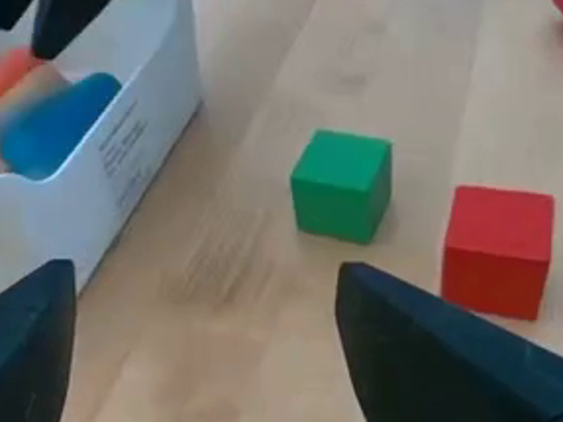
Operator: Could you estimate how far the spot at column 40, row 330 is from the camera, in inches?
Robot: Roughly 3.1 inches.
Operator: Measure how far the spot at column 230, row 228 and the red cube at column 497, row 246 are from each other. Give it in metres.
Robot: 0.104 metres or so.
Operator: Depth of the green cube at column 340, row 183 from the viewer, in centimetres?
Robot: That's 24.0 centimetres.
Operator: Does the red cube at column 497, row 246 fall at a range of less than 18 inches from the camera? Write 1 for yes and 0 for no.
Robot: 1
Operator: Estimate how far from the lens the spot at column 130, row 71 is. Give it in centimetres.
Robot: Around 35.9 centimetres.
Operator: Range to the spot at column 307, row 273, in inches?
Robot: I'd estimate 9.8 inches.
